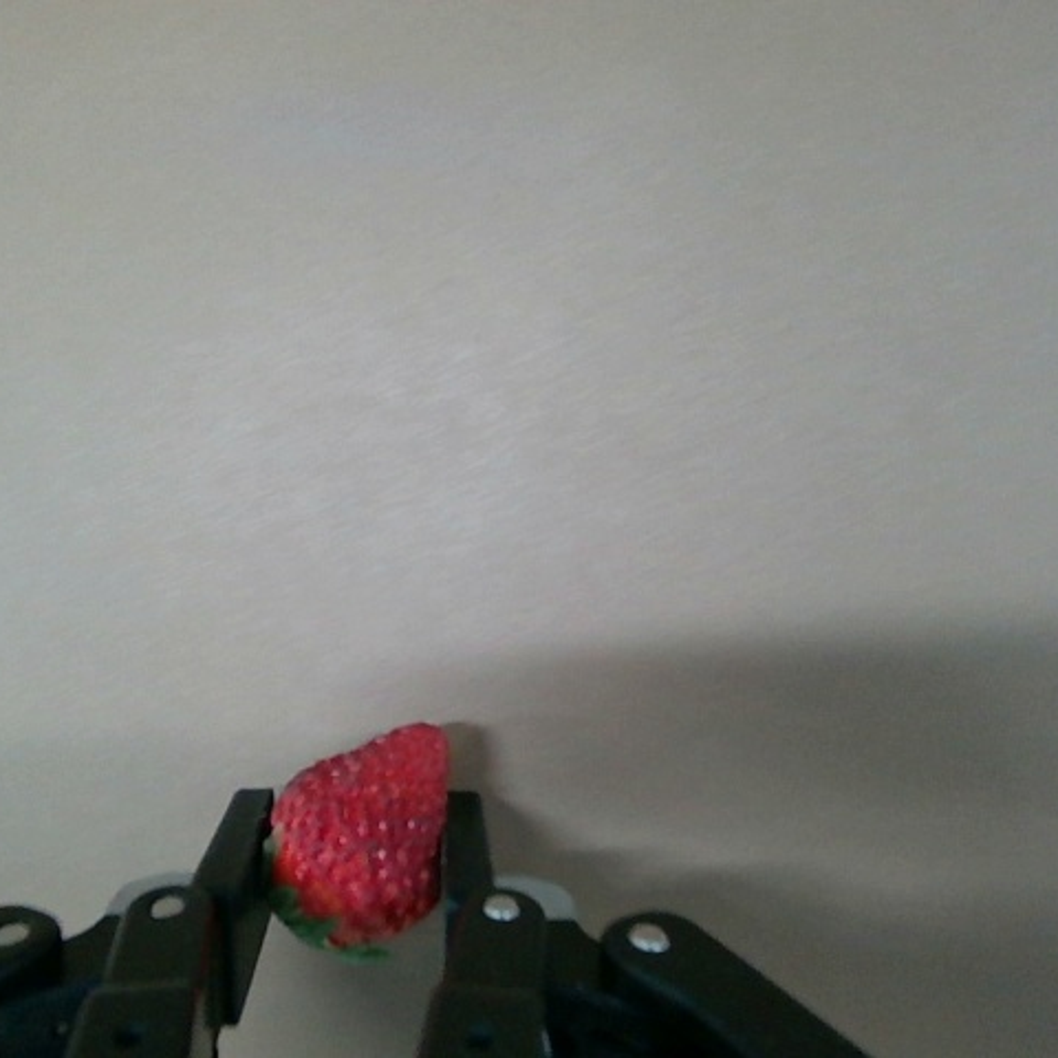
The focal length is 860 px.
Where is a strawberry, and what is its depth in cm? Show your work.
Position in the image: (360, 816)
Edges: (346, 955), (363, 746)
Size in the image = √((363 − 346)² + (955 − 746)²) = 210 px
Actual size ≈ 3.2 cm
Depth = focal length × actual size / size in the image = 860 × 3.2 / 210 = 13.1 cm
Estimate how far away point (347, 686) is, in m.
0.160
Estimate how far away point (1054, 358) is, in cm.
13.4
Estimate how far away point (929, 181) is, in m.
0.140
